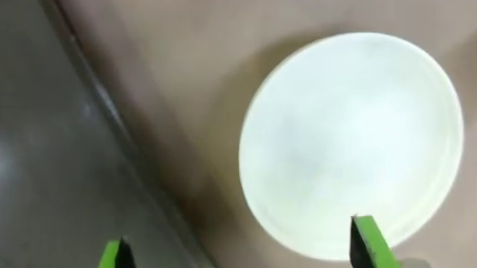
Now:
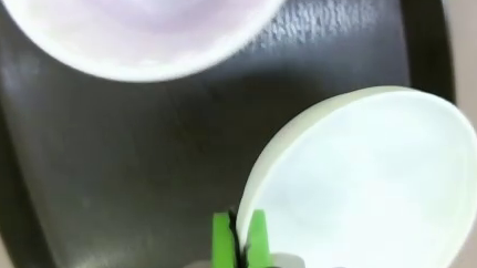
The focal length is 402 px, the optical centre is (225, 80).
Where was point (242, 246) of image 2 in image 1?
on the gripper
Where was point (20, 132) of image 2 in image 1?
out of view
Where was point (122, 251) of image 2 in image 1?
out of view
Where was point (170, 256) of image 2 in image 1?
out of view
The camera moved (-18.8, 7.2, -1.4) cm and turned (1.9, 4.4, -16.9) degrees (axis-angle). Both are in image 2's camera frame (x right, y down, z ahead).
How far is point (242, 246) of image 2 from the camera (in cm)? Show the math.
Same point in image 1: it moves with the camera, so can't triangulate
Depth by eye ~ 11.6 cm
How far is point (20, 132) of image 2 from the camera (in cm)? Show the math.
Same point in image 1: out of view, so can't triangulate
Depth by eye ~ 21.9 cm
